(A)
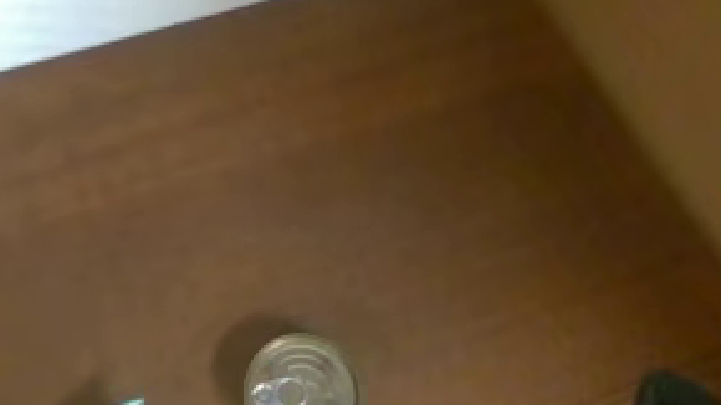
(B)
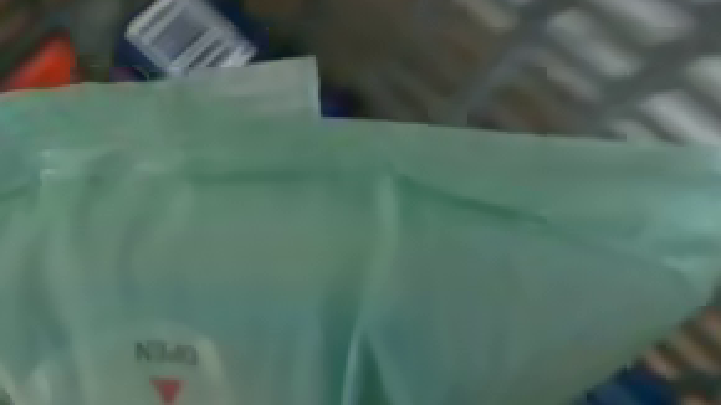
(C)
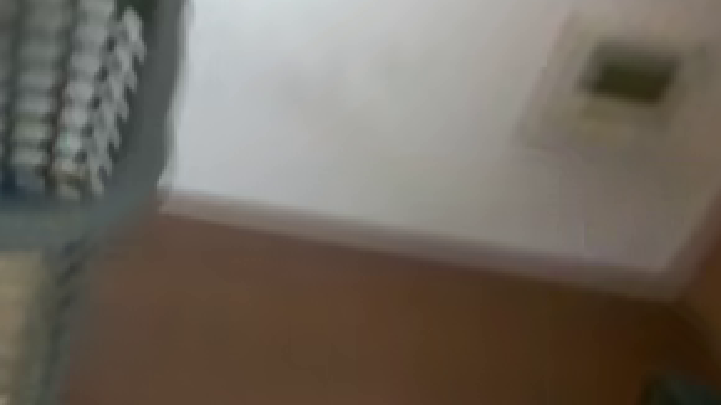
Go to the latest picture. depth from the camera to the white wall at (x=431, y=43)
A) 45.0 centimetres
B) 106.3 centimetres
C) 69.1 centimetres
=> C)
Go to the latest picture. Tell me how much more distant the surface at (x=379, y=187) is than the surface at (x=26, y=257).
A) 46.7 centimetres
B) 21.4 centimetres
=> A)
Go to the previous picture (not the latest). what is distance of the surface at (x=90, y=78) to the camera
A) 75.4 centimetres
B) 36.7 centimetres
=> B)
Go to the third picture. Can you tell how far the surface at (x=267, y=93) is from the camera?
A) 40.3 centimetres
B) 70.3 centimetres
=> B)
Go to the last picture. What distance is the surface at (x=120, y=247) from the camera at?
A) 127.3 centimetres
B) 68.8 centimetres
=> B)
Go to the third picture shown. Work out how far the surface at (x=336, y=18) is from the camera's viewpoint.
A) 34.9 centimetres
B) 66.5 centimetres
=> B)
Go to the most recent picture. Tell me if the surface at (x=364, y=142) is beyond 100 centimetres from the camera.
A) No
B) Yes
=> A)
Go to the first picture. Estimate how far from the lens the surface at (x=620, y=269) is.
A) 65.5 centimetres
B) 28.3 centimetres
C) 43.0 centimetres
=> A)
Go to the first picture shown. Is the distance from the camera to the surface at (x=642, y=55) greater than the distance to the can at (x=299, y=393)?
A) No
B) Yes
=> B)
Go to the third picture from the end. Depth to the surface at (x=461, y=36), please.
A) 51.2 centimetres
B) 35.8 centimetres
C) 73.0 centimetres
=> C)
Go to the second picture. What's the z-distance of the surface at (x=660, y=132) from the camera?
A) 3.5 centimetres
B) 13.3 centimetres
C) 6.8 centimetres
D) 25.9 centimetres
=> D)
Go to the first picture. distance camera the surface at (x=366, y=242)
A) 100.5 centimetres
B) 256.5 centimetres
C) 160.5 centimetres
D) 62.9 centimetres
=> D)
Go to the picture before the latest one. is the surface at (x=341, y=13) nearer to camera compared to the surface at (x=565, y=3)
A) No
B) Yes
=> A)
